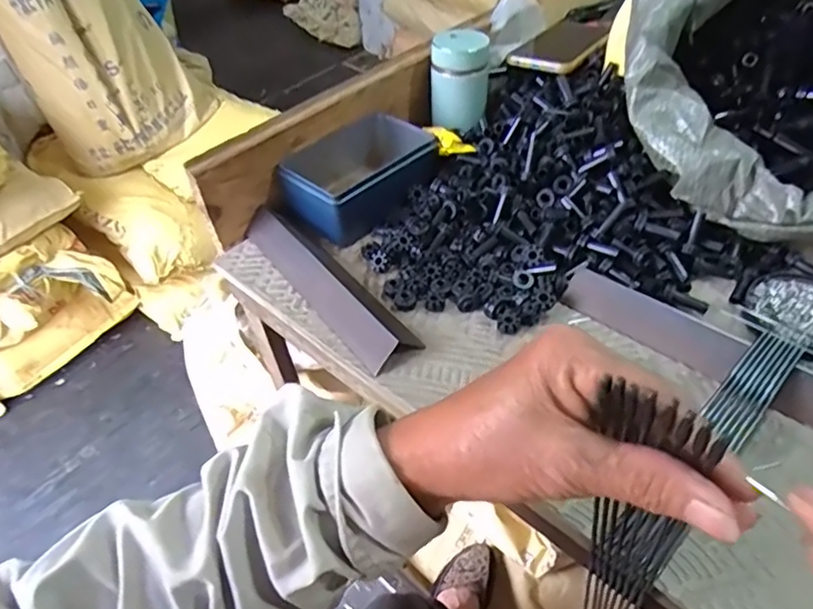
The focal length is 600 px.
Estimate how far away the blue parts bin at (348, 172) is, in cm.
62.9
